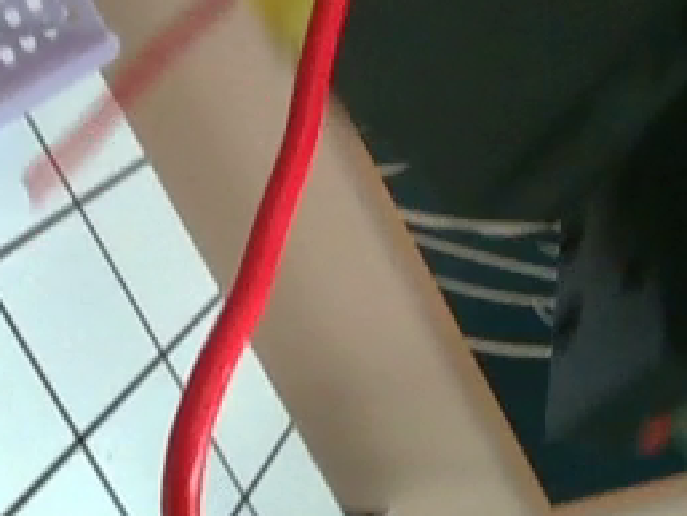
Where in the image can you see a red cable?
(260, 220)

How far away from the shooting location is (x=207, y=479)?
0.600 m

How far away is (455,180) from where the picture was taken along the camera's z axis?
14.5 centimetres

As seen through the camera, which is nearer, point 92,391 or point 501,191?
point 501,191

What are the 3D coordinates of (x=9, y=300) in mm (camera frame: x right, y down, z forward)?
(-166, 21, 508)

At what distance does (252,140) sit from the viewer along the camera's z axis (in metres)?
0.708

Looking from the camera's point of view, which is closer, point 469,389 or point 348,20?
point 348,20

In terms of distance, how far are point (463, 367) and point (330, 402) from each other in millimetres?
100

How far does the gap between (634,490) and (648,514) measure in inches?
0.77

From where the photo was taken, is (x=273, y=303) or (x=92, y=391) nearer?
(x=92, y=391)

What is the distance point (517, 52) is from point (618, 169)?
2.4cm

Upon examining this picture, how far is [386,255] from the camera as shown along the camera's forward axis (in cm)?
71.5

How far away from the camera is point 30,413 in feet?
1.613

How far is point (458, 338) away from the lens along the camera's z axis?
2.372ft

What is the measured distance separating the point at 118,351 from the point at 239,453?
0.113 meters

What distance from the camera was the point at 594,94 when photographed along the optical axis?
13.1 centimetres

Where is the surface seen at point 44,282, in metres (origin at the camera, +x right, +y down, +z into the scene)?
(-0.156, 0.013, 0.536)

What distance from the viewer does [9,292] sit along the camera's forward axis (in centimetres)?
51.0
